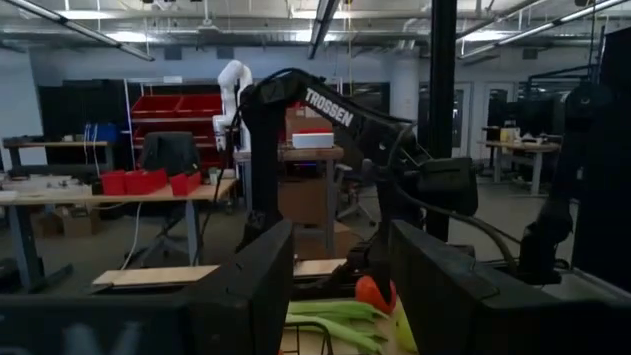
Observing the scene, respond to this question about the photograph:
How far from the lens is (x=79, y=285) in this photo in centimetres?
245.1

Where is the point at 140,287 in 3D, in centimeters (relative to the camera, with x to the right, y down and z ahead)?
(-37.5, 23.6, 68.8)

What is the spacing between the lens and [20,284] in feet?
7.705

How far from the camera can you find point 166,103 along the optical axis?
4315mm

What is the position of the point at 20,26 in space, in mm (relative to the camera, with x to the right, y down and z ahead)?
(-4066, -2081, 4489)

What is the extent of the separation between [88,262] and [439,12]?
3349mm

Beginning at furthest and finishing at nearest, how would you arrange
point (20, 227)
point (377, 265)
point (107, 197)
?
point (20, 227) → point (107, 197) → point (377, 265)

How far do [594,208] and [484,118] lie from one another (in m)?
3.132

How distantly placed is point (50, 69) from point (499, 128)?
6928 mm

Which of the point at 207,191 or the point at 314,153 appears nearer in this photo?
the point at 207,191

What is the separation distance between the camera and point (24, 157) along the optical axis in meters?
4.396

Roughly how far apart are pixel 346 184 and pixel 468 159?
3485 mm

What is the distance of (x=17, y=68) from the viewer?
465.4cm

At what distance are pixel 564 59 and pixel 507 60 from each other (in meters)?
0.920

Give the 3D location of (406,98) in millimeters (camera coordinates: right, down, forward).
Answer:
(1460, -1266, 5190)

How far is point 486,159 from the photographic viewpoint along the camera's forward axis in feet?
17.605

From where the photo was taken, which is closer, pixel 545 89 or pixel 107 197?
pixel 107 197

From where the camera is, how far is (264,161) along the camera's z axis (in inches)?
23.37

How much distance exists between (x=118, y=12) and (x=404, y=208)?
204.98 inches

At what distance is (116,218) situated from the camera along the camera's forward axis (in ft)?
13.347

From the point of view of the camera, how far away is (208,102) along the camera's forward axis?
4281mm

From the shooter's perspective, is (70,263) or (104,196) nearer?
(104,196)

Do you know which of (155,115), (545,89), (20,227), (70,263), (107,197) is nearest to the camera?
(107,197)
